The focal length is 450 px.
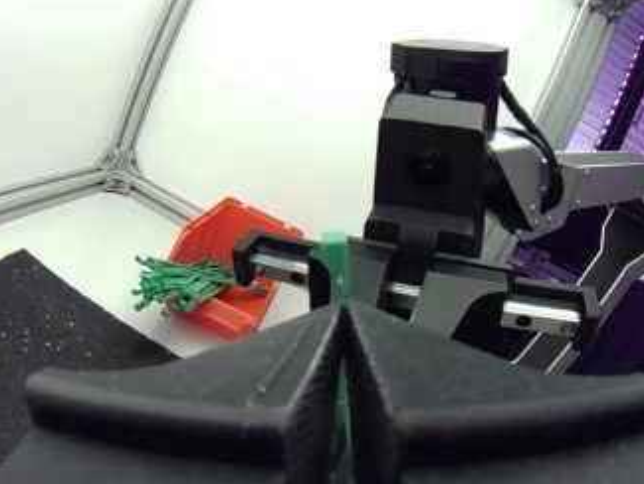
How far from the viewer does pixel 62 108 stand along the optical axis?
2.080 ft

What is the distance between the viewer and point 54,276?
50.7 centimetres

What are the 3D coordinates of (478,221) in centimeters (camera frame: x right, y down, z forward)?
(6.7, -0.8, 18.6)

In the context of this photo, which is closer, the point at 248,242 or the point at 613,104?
the point at 248,242

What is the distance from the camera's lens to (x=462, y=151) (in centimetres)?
16.6

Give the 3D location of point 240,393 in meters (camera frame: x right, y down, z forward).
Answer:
(-0.009, 0.017, 0.048)

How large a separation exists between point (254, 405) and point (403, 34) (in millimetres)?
791

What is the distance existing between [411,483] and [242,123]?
82.6cm

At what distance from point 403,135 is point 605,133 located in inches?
99.45

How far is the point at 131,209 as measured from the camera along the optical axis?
0.811 m

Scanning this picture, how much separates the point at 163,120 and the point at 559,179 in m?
0.774

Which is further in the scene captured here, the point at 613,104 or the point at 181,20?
the point at 613,104

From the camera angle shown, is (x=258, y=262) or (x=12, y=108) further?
(x=12, y=108)

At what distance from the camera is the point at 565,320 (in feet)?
0.534

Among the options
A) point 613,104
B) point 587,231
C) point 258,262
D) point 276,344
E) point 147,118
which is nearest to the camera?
point 276,344

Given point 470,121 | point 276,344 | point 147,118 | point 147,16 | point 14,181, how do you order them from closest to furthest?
1. point 276,344
2. point 470,121
3. point 14,181
4. point 147,16
5. point 147,118

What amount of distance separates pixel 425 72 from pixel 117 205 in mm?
730

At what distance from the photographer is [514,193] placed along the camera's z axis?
234 mm

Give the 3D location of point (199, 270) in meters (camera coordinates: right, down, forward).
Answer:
(-0.166, 0.041, 0.595)

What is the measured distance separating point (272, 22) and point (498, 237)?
1.862ft

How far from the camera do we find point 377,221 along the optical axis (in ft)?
0.613

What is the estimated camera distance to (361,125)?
0.779m

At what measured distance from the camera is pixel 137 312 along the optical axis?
0.555 metres
